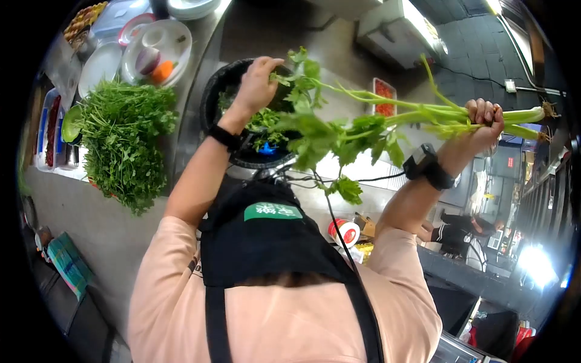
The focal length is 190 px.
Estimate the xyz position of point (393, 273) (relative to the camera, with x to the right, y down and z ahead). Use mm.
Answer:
(147, 147, 242)

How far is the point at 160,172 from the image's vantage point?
1.315 ft

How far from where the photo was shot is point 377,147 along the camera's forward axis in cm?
26.0

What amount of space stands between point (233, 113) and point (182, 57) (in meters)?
0.431

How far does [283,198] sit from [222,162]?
238 millimetres

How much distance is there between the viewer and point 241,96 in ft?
0.990

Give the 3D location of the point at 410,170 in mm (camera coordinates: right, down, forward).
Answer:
(191, -20, 286)

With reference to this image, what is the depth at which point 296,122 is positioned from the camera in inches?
8.33

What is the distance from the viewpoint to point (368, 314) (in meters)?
0.172

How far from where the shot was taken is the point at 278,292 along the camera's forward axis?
19.0cm

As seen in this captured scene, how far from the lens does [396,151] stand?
0.244 m

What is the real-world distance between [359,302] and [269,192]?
14.51 inches

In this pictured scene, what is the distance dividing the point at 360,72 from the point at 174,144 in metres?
2.111

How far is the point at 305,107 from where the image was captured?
8.60 inches

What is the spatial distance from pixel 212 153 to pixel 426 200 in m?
0.390

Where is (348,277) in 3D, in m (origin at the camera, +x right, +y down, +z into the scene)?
(0.067, 0.136, 0.233)

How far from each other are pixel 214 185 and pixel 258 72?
0.222m

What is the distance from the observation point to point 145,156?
32.7cm
